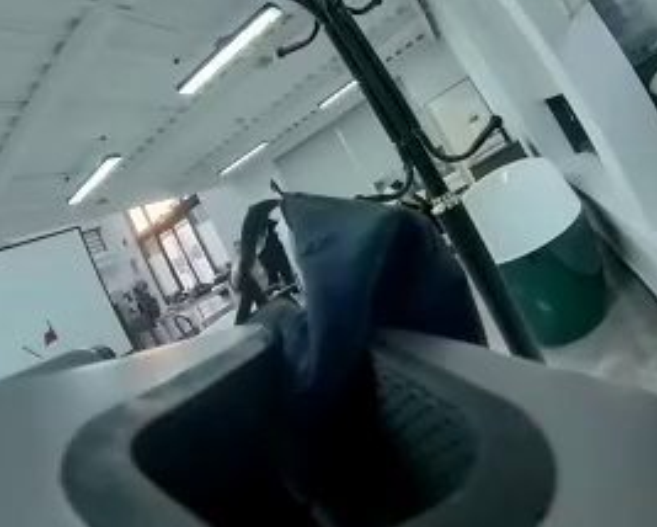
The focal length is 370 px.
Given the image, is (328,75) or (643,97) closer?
(643,97)

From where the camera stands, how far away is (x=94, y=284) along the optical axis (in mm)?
2284

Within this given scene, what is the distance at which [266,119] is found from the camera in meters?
4.218

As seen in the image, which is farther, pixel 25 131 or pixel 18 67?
pixel 25 131

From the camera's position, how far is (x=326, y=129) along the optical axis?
4.357 metres

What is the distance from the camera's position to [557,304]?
1.585m

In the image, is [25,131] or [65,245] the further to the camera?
[25,131]

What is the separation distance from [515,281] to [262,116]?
359.9 centimetres

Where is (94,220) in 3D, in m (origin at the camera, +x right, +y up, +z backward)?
(-2.997, 0.406, -4.308)

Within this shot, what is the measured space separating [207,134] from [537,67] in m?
3.599

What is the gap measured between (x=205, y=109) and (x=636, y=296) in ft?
14.368

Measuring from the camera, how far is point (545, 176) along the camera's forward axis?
1.982m

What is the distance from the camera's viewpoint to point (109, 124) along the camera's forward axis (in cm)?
342.7

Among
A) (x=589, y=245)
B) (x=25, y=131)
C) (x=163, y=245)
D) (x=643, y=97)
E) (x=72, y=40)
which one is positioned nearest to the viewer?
(x=643, y=97)

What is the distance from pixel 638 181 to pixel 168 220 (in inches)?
178.55

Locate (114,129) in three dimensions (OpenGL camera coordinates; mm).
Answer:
(-2426, 1384, -3594)

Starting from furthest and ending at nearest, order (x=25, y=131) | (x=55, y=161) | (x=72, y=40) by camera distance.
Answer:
(x=55, y=161) → (x=25, y=131) → (x=72, y=40)

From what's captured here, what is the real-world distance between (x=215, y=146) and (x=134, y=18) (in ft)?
7.161

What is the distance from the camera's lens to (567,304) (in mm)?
1573

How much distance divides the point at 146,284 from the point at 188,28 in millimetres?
3297

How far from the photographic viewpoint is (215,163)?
428.4cm

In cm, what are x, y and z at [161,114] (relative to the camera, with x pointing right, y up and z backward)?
(-196.3, 164.0, -380.2)

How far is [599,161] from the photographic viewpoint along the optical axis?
2.027 metres
